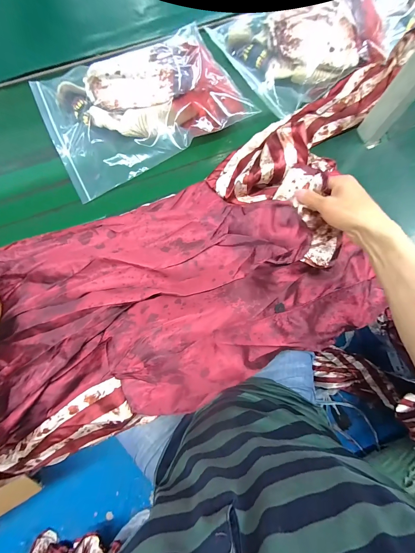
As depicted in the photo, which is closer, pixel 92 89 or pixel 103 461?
pixel 92 89

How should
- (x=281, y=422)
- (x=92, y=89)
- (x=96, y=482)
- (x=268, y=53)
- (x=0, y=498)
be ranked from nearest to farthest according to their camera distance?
(x=281, y=422) → (x=92, y=89) → (x=268, y=53) → (x=0, y=498) → (x=96, y=482)

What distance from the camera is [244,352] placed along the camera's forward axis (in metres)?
0.400

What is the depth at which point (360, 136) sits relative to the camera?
0.501m

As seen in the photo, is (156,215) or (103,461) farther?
(103,461)

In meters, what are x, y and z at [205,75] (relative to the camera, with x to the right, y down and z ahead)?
(-0.003, -0.379, 0.457)

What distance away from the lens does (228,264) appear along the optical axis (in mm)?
423

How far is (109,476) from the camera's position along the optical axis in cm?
101.2

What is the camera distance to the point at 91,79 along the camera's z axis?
47.9cm

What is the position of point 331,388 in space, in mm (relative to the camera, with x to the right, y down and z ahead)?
(535, 482, 1042)

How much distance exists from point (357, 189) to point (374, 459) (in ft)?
3.332

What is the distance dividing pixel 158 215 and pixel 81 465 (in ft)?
3.903

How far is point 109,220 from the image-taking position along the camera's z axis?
17.00 inches

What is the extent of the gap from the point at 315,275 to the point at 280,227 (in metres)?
0.118

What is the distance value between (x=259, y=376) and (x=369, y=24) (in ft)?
2.519

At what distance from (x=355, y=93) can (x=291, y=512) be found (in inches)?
27.00

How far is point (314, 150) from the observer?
20.45 inches

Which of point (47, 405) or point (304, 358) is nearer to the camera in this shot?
point (47, 405)

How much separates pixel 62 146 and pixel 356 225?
56.1cm

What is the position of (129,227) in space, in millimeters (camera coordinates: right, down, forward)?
(-136, -85, 420)

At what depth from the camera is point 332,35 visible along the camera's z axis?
1.601 ft

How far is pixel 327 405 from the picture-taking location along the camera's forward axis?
1060 millimetres

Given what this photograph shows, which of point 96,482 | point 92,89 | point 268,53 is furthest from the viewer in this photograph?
point 96,482
